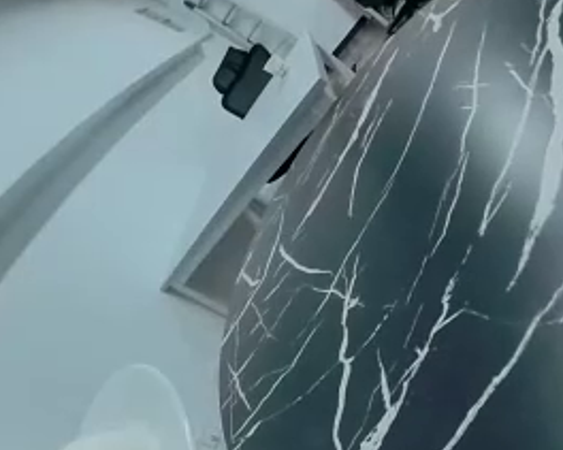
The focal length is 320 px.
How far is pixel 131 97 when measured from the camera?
2050 mm

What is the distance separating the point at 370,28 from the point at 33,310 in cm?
398.3

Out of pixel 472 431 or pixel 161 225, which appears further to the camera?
pixel 161 225

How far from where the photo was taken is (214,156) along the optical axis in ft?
7.340

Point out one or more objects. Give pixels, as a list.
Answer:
- plate (137,444)

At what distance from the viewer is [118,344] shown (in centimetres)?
100.1

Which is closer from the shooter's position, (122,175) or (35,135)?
(35,135)

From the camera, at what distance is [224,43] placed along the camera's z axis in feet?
13.307

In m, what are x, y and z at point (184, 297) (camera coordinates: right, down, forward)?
(-0.417, 0.309, 1.332)

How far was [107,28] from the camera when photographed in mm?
2460

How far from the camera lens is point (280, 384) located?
12.61 inches

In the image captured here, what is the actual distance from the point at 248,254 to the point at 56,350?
0.788m

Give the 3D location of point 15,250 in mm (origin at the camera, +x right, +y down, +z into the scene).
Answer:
(-999, 46, 969)

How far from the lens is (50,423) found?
0.679 m

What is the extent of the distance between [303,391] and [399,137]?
1.039ft

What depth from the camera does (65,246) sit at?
1121mm

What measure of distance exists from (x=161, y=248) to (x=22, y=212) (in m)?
0.643

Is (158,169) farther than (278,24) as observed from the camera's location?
No
